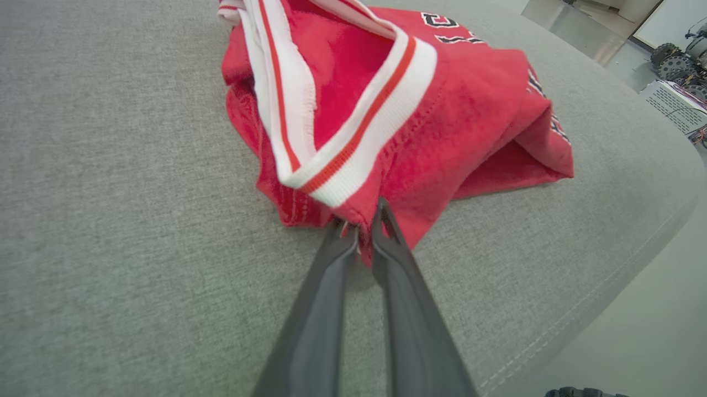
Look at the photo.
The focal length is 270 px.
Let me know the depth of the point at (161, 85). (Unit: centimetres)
Somewhere near 13.8 cm.
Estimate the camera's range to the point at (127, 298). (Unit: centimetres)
Maybe 8.9 cm.
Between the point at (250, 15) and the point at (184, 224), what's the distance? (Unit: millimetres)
Straight line: 106 mm.
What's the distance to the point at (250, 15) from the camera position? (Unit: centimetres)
Its depth is about 13.2 cm.
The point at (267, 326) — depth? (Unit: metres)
Around 0.098 m.
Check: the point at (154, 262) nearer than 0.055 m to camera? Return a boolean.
false
